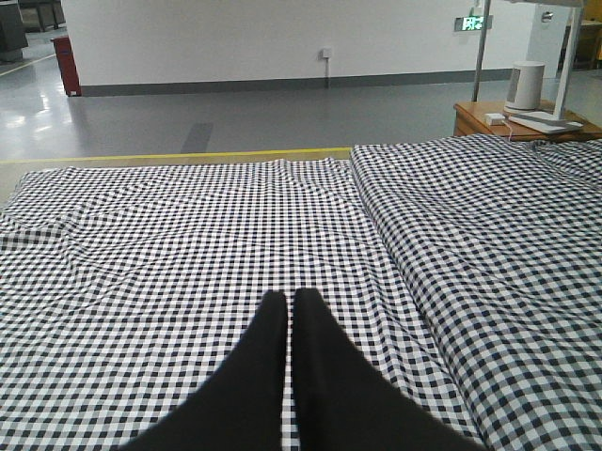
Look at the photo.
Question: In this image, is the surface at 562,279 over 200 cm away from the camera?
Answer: No.

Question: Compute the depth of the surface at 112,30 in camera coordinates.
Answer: It's about 453.0 cm away.

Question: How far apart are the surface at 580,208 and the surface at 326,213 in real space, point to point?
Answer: It's about 53.7 cm.

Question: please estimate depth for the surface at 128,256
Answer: That's 101.4 cm.

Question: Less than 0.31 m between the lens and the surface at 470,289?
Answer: No.

